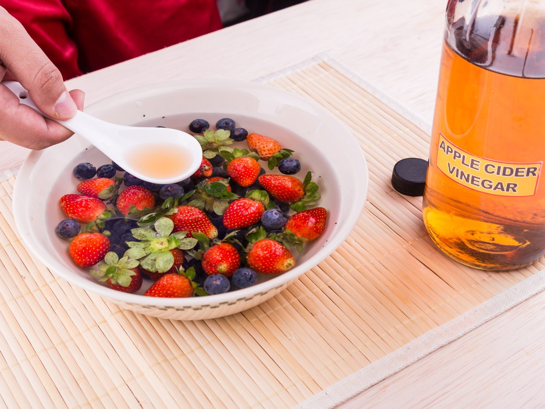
Operator: check: width of the black bottle cap < 1.5 cm?
Robot: nope
Operator: The strawberry located at (291, 190) less wide than 0.88 cm?
Robot: nope
Operator: Give an estimate of the overall length of the bowl rim. (Unit: centimeters)
Robot: 21.7 cm.
